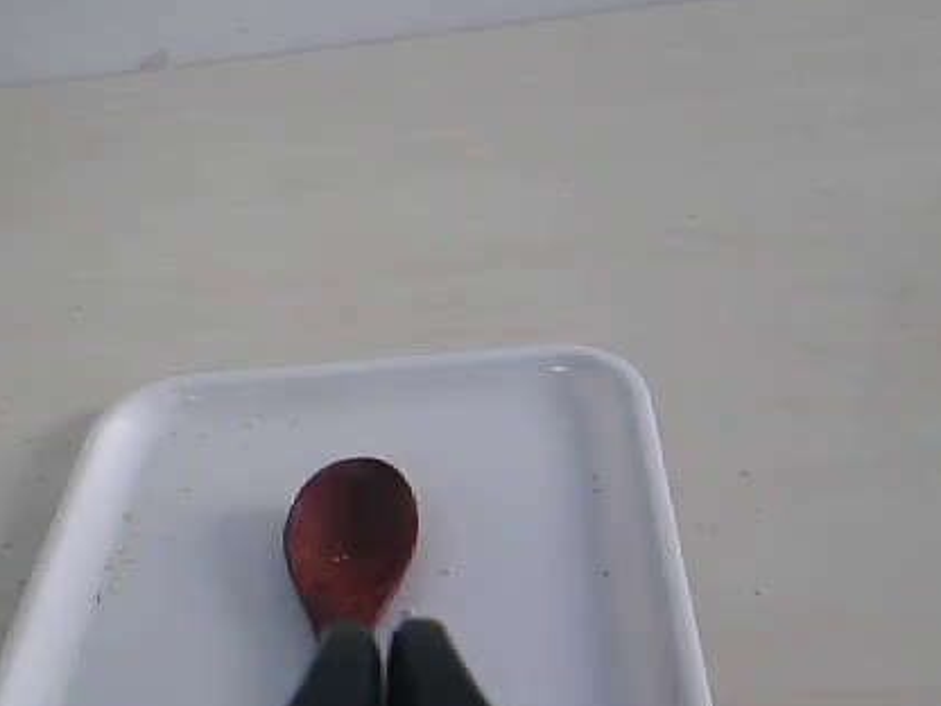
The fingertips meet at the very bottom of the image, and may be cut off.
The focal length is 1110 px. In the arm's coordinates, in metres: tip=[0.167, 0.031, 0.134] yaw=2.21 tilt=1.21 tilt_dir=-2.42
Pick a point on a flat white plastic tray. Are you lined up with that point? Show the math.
Flat white plastic tray: pixel (575, 589)
Where the gripper would land, going straight down: below the image
Gap right in the image: about 0.027 m
Gap up in the image: about 0.139 m
Image right, in the arm's axes = (cos(yaw), sin(yaw)) = (cos(2.21), sin(2.21)) = (-0.597, 0.803)
Image up, in the arm's axes = (-sin(yaw), cos(yaw)) = (-0.803, -0.597)
Move = gap right * image right + gap up * image up = 0.027 * (-0.597, 0.803) + 0.139 * (-0.803, -0.597) = (-0.128, -0.061) m
Target = tip + move = (0.167, 0.031) + (-0.128, -0.061) = (0.039, -0.030) m
Length of the move = sqrt((-0.128)^2 + (-0.061)^2) = 0.142 m
Lined up (within 0.02 m)? 0.142 >= 0.02, so no
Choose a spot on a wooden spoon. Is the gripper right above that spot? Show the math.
Wooden spoon: pixel (351, 539)
Where the gripper would land, going straight down: below the image
Gap right in the image: about -0.036 m
Gap up in the image: about 0.154 m
Image right, in the arm's axes = (cos(yaw), sin(yaw)) = (cos(2.21), sin(2.21)) = (-0.597, 0.803)
Image up, in the arm's axes = (-sin(yaw), cos(yaw)) = (-0.803, -0.597)
Move = gap right * image right + gap up * image up = -0.036 * (-0.597, 0.803) + 0.154 * (-0.803, -0.597) = (-0.102, -0.121) m
Target = tip + move = (0.167, 0.031) + (-0.102, -0.121) = (0.065, -0.090) m
Length of the move = sqrt((-0.102)^2 + (-0.121)^2) = 0.158 m
Lined up (within 0.02 m)? 0.158 >= 0.02, so no
